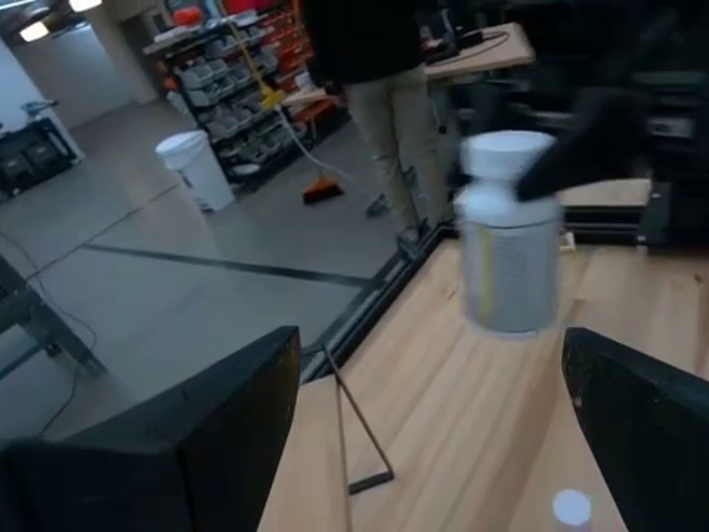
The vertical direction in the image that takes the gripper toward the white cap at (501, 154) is up.
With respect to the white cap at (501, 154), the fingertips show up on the left side of the frame.
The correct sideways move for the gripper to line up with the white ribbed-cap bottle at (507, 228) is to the right.
